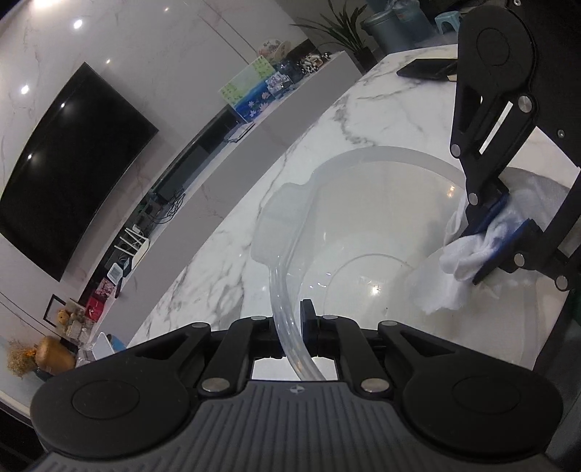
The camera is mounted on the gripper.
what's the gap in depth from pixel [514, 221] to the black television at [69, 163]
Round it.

1.0 meters farther.

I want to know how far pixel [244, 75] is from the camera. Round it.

1.4 meters.

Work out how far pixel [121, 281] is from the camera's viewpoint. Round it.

1.4 meters or so.

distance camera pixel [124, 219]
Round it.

About 1.4 meters.

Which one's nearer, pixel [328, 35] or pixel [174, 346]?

It looks like pixel [174, 346] is nearer.

